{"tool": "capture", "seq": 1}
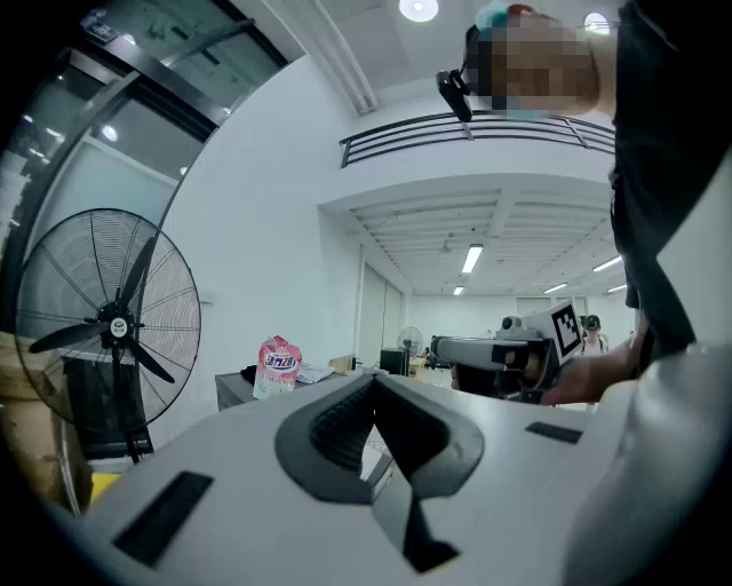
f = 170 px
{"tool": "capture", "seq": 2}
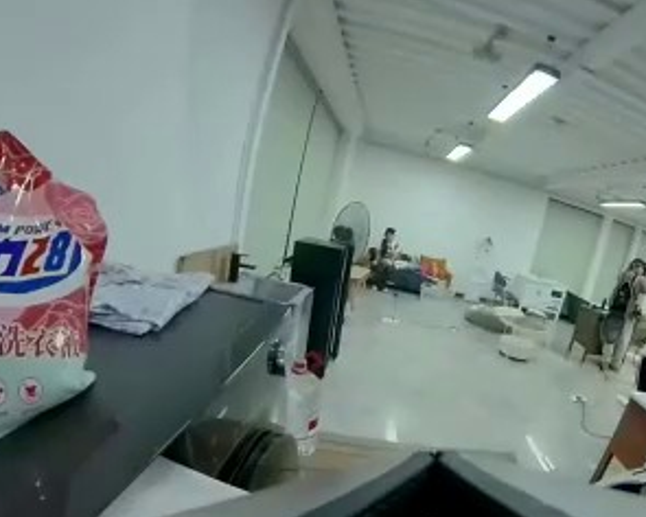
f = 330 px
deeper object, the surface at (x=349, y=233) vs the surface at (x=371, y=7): surface at (x=349, y=233)
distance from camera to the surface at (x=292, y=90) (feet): 9
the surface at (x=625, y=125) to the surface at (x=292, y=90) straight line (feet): 10
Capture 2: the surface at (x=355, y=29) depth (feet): 9
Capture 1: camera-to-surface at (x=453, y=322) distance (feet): 15
